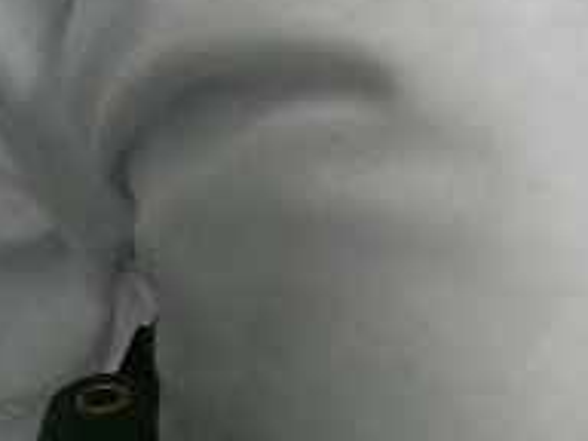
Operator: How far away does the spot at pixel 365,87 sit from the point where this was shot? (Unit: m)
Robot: 0.062
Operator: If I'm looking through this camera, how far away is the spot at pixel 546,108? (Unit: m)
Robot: 0.062
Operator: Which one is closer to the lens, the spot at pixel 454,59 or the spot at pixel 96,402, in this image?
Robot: spot at pixel 454,59
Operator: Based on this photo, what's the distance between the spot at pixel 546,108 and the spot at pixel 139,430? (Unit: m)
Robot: 0.056
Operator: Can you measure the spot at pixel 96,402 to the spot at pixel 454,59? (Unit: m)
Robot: 0.059
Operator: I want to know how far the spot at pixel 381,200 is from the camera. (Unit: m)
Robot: 0.060
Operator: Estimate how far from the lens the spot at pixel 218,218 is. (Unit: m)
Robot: 0.068
